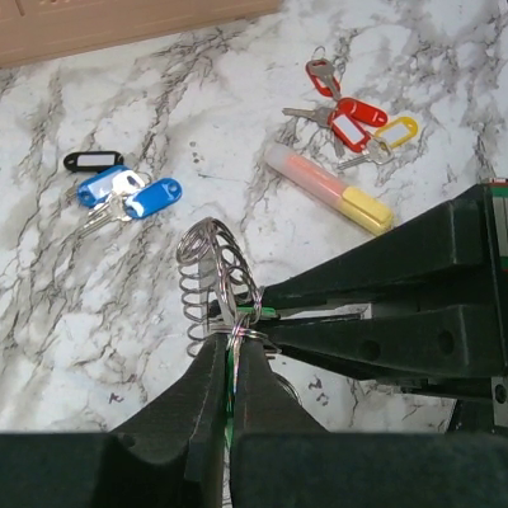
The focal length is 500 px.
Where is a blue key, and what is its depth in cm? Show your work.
Position in the image: (161, 193)
Opposite edges: (126, 212), (179, 185)
Apparent size = sqrt((179 - 126)^2 + (212 - 185)^2) = 59 px
True size ≈ 4.8 cm
Distance = focal length * true size / apparent size = 500 * 4.8 / 59 = 40.7 cm
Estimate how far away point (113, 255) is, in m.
0.378
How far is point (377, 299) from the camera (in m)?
0.204
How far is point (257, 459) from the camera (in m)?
0.033
